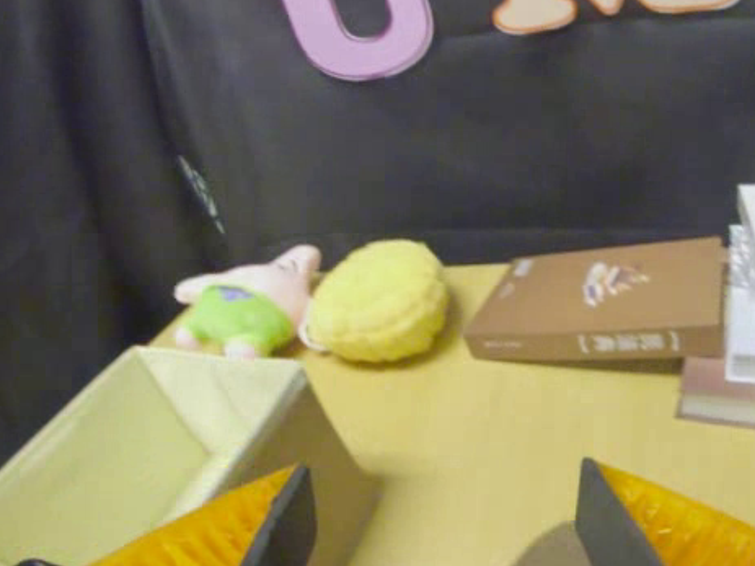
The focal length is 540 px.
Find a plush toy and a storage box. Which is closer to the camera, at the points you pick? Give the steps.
Plush toy: pixel (375, 313), depth ≈ 55.4 cm
Storage box: pixel (186, 423), depth ≈ 44.0 cm
Depths: 44.0 < 55.4
Closer: storage box
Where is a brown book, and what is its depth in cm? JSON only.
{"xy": [622, 300], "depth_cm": 50.9}
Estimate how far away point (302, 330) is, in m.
0.641
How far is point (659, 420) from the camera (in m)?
0.424
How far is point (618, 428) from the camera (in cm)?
42.9
